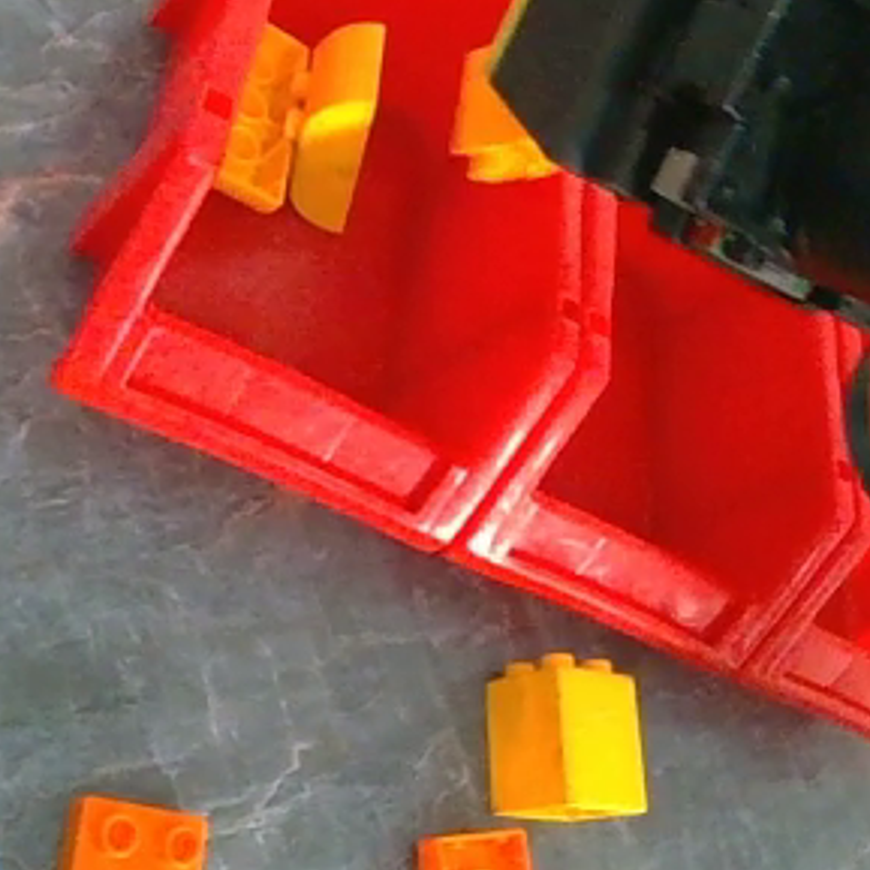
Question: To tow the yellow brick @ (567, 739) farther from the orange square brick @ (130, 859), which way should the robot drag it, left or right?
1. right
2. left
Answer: 1. right

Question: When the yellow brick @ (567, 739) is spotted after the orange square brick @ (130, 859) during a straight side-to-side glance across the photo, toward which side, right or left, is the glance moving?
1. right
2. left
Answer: 1. right

